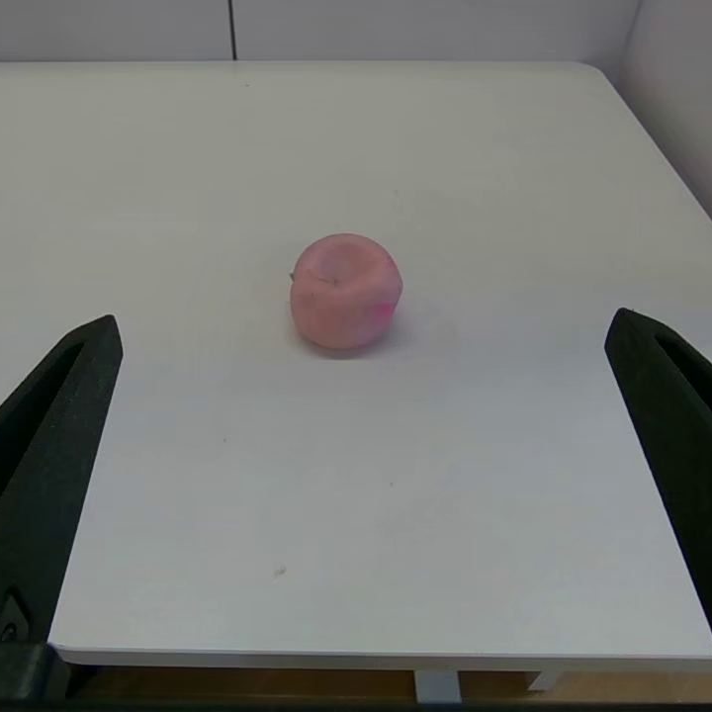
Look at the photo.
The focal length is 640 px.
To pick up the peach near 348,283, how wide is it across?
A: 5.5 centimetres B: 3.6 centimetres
A: 5.5 centimetres

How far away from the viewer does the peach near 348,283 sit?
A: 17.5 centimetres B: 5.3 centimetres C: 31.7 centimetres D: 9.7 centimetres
C: 31.7 centimetres

